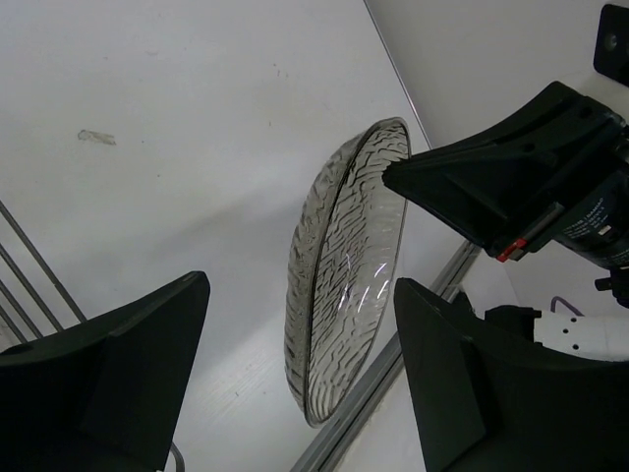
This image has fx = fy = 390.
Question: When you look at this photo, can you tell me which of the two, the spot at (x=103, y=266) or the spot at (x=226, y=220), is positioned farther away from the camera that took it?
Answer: the spot at (x=226, y=220)

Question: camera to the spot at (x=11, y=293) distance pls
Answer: about 28.3 cm

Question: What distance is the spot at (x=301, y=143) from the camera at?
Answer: about 51.5 cm

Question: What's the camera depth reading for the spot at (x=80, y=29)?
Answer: about 35.3 cm

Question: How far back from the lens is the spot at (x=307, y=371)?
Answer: about 15.0 cm

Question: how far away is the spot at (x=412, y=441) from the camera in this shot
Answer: about 54.3 cm

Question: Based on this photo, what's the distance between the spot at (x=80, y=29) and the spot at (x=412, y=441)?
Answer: about 62.7 cm

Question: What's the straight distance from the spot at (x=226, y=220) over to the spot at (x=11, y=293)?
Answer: about 19.6 cm

